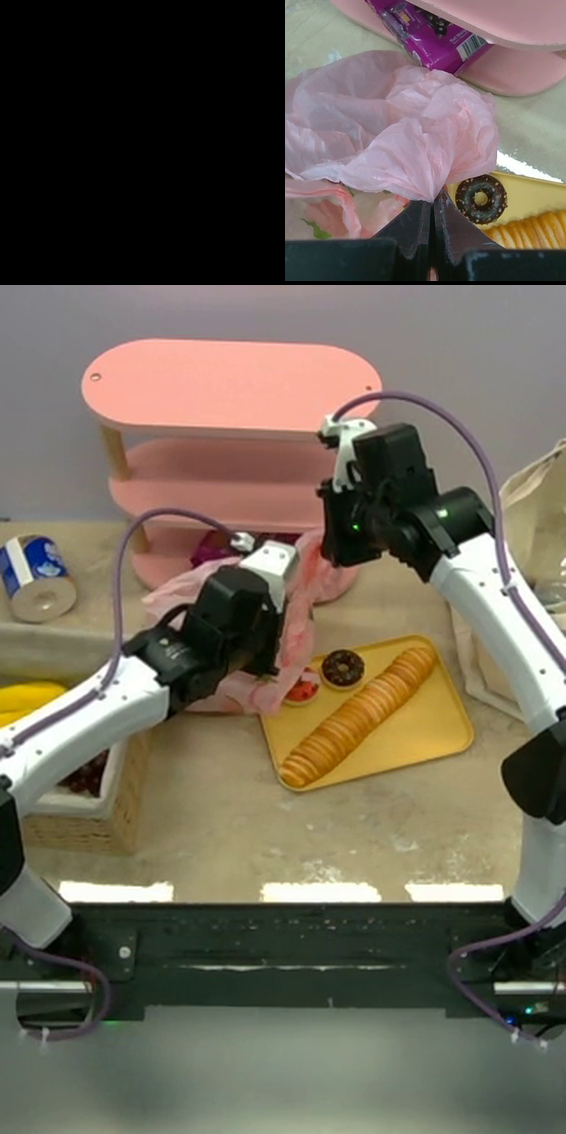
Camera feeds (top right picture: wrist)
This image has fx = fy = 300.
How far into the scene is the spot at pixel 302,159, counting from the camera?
16.5 centimeters
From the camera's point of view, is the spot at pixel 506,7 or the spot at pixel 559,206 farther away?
the spot at pixel 559,206
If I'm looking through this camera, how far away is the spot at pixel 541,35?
21.7 centimeters
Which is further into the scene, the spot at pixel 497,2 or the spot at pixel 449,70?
the spot at pixel 449,70
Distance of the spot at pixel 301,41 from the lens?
46.8 centimeters
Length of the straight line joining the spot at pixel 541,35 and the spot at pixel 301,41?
38.3 centimeters
